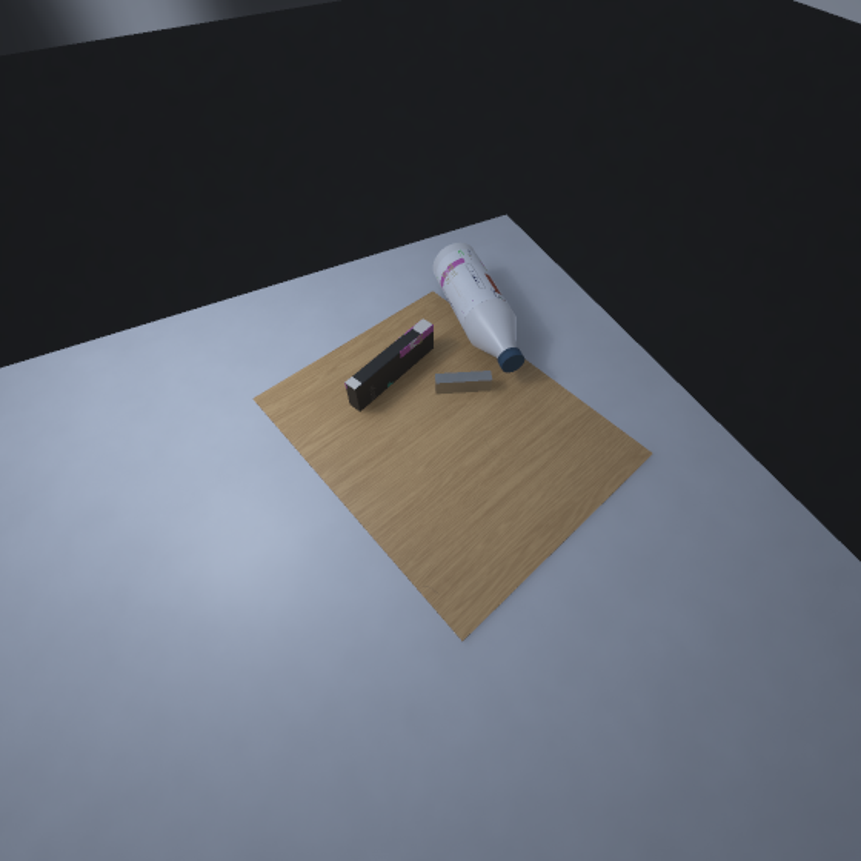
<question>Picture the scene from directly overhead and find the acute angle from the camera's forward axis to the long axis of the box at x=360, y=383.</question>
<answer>approximately 41°</answer>
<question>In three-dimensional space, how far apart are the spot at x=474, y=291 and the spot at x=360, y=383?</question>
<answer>approximately 7.5in</answer>
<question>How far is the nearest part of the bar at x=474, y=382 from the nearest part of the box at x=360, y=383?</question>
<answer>approximately 1.6in</answer>
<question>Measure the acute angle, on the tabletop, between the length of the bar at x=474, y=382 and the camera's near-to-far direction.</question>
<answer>approximately 87°</answer>
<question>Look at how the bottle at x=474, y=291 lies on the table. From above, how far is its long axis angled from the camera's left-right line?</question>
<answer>approximately 71°</answer>
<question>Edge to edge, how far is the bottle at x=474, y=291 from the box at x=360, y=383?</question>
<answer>approximately 1.6in</answer>
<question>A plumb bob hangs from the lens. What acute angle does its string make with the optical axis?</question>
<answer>approximately 34°</answer>
